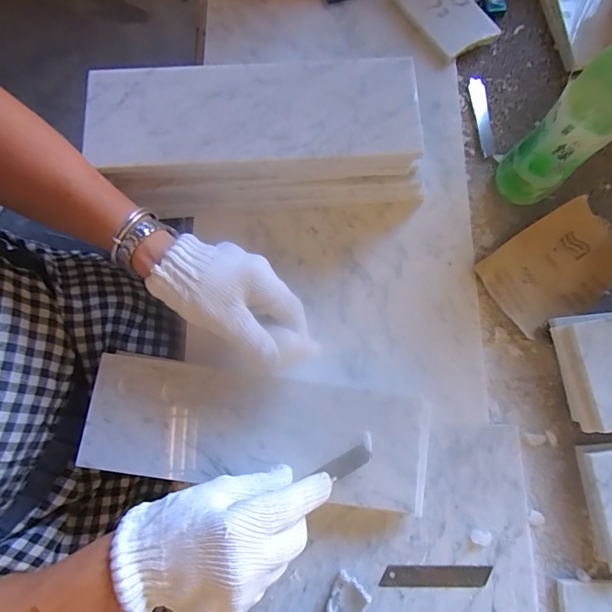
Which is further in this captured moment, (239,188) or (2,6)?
(2,6)

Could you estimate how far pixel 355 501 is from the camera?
1.128ft

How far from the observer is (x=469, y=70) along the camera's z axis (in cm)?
47.3

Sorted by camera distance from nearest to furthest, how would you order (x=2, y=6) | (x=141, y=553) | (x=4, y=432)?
1. (x=141, y=553)
2. (x=4, y=432)
3. (x=2, y=6)

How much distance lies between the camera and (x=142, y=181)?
37.9cm

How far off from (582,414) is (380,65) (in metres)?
0.379

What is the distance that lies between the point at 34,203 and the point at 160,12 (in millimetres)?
1602

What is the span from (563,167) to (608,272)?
0.126 meters

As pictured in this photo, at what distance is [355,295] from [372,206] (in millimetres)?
103

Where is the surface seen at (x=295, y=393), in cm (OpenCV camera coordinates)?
(-0.9, 8.1, 36.8)

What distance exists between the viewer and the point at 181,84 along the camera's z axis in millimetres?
367

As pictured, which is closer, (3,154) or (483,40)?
(3,154)

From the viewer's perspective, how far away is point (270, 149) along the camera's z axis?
352 mm

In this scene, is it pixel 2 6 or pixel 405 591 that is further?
pixel 2 6

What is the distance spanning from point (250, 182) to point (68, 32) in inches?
64.53

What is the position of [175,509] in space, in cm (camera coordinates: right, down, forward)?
(-9.1, 14.2, 27.8)

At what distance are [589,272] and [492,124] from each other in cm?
19.9

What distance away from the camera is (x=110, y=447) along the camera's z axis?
0.357m

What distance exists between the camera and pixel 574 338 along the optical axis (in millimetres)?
378

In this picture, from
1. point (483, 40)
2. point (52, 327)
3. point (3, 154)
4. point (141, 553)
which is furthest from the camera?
point (483, 40)

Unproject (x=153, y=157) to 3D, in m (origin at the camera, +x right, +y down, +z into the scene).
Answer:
(-0.135, -0.131, 0.352)

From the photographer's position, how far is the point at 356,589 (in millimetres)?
352

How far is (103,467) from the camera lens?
35.2 centimetres
